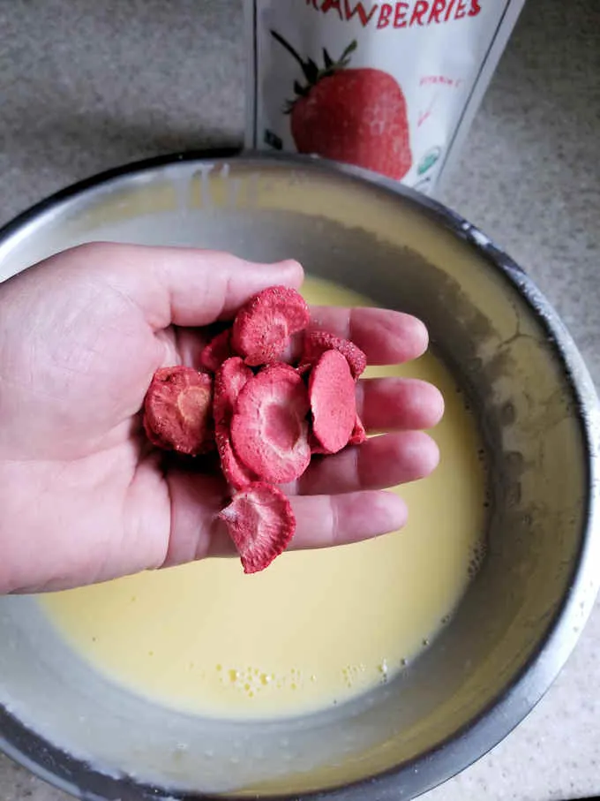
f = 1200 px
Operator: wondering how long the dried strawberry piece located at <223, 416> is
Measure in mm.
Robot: 32 millimeters
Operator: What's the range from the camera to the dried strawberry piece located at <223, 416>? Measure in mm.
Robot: 296 millimeters
